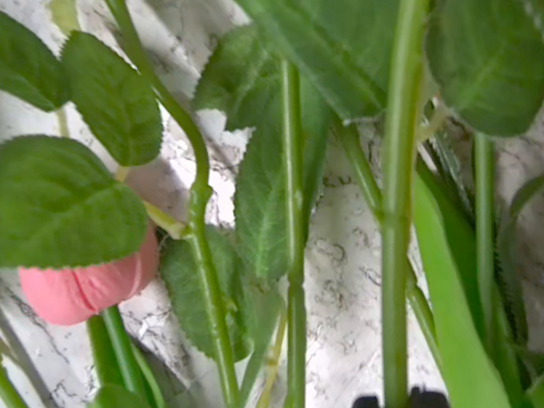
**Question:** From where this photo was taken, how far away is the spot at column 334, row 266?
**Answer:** approx. 174 mm

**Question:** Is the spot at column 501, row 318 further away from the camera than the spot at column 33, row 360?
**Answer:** no

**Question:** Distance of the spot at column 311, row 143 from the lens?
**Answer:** approx. 145 mm

